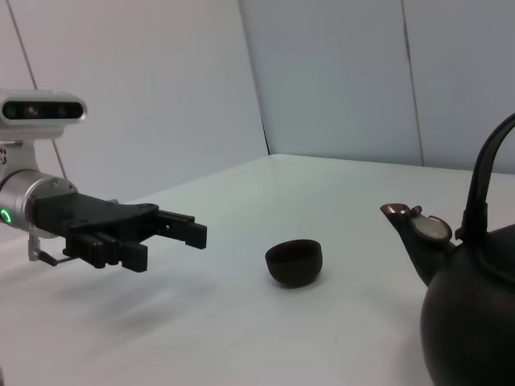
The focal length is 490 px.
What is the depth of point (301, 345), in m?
0.346
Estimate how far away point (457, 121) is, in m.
0.658
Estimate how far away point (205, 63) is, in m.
0.931
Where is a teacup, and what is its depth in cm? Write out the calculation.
Position in the image: (294, 260)
Opposite edges: (268, 268), (322, 259)
Span in pixels = sqrt((322 - 268)**2 + (268 - 259)**2) = 55 px
True span ~ 4.8 cm
Depth = focal length * true span / span in pixels = 490 * 4.8 / 55 = 42.8 cm
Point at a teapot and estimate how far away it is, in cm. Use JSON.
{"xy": [471, 322], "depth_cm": 20.6}
